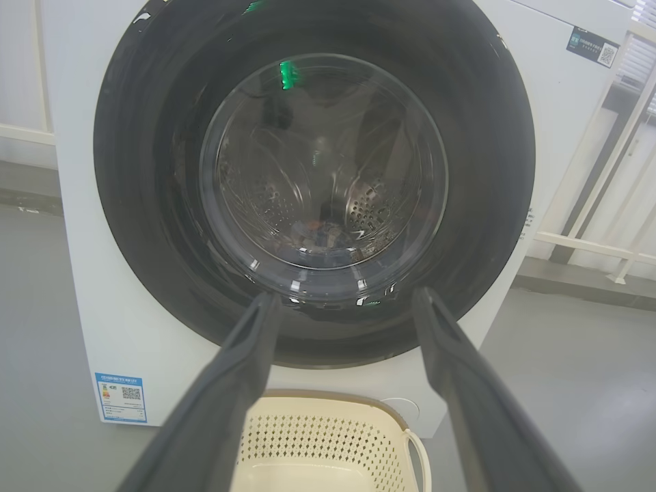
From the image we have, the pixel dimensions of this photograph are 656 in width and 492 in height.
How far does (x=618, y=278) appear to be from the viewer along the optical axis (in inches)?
59.45

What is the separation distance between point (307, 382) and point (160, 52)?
47.2 cm

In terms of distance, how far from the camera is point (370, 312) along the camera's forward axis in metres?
0.467

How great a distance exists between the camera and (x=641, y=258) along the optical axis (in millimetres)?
1484

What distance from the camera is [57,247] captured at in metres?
1.052

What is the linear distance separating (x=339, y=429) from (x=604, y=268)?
1.805m

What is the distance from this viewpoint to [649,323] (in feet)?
4.359

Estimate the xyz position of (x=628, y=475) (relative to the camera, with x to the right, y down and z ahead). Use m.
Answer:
(0.662, 0.507, 0.621)

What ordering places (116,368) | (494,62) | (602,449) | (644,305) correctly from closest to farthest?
(494,62) → (116,368) → (602,449) → (644,305)

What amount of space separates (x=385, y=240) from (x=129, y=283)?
1.122 feet

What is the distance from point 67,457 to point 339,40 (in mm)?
702

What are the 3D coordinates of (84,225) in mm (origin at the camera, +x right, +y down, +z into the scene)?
(-288, -24, 414)

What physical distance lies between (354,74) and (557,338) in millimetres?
1206

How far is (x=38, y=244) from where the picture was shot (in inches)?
41.16

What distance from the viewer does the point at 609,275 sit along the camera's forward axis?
1.561 metres

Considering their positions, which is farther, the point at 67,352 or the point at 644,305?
the point at 644,305

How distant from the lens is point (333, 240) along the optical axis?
45.9cm

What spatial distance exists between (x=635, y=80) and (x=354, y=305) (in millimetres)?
1645

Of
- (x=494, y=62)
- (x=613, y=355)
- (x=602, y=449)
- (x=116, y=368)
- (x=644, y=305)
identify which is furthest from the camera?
(x=644, y=305)

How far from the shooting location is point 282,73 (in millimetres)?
365

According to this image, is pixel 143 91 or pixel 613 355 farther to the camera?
pixel 613 355

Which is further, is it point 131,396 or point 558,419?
point 558,419

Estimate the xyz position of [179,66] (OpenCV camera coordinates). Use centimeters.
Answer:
(-14.1, -17.1, 33.3)
